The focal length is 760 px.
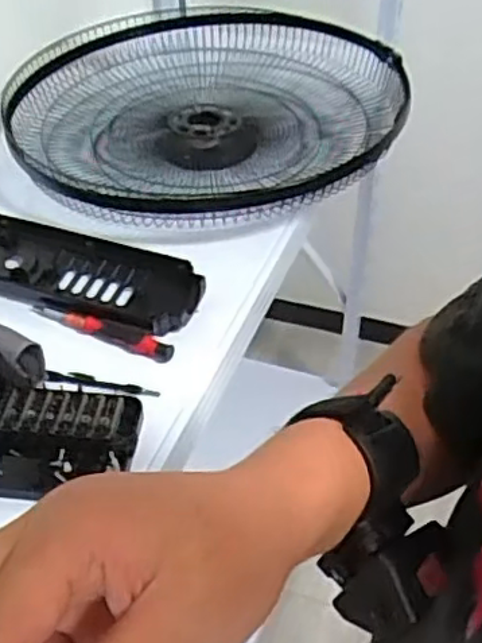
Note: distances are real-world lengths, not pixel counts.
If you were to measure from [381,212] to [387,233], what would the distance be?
45 mm

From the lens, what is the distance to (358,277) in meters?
1.530

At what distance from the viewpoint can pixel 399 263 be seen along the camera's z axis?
1452 millimetres

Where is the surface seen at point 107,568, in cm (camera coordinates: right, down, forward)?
(-4.0, 7.3, 21.9)

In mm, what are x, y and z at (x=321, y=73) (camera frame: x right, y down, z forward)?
(110, -341, 1088)

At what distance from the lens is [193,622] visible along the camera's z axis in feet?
0.738

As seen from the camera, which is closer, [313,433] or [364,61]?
[313,433]

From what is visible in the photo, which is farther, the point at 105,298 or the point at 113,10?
the point at 113,10

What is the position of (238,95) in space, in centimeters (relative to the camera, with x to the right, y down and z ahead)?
(-0.3, -30.5, 105.9)

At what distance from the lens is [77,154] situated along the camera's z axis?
91.2 centimetres

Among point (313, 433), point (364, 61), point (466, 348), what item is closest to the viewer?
point (313, 433)

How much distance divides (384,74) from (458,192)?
455mm

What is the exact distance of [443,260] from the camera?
147.3 centimetres

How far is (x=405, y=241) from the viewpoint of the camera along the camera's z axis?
1418 mm

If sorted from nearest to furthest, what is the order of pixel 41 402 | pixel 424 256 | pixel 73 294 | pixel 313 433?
pixel 313 433 → pixel 41 402 → pixel 73 294 → pixel 424 256

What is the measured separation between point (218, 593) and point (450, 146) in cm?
127.4

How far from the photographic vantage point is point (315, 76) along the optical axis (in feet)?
3.576

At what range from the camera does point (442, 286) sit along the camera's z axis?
1.506 m

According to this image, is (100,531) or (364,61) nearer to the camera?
(100,531)

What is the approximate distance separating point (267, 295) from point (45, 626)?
2.288 feet

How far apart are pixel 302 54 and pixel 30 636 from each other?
1048 millimetres

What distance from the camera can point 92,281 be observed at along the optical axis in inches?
31.55

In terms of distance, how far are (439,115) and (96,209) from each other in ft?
2.429
